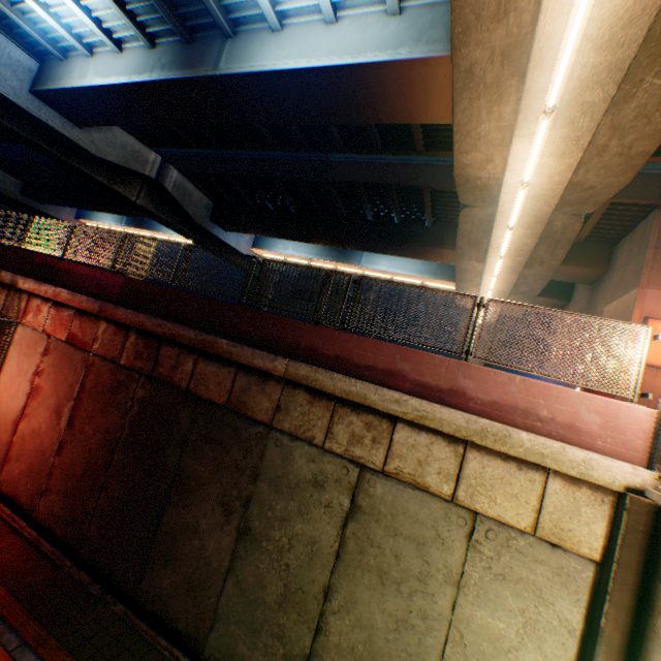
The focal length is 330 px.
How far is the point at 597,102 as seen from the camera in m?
6.09

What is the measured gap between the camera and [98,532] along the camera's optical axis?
26.2 feet

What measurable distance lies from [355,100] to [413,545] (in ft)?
36.3

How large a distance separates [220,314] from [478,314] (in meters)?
5.79

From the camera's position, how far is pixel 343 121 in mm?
10547

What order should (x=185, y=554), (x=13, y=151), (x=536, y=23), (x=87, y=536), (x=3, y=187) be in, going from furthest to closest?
1. (x=3, y=187)
2. (x=13, y=151)
3. (x=87, y=536)
4. (x=185, y=554)
5. (x=536, y=23)

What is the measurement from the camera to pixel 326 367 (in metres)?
6.87

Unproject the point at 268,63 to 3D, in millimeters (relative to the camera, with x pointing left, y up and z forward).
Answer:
(1795, 7668, 9492)

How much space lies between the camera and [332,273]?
7.29 metres

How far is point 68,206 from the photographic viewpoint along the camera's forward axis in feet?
111

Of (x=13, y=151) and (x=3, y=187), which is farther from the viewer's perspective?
(x=3, y=187)

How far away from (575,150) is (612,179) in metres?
2.35

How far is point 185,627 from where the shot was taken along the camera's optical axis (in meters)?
6.75

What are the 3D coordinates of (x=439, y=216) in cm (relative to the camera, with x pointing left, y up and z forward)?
(-584, 611, 1770)

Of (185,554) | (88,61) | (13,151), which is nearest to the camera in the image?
(185,554)

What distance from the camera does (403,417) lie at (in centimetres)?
582

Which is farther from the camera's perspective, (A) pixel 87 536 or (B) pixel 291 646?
(A) pixel 87 536

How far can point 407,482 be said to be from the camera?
5789 mm

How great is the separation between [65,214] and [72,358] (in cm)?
3995

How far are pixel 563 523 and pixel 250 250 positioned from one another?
28476mm

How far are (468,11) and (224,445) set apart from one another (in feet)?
31.1

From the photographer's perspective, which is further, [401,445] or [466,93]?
[466,93]

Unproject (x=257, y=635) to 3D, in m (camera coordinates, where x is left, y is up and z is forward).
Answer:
(1.37, -5.74, 6.21)
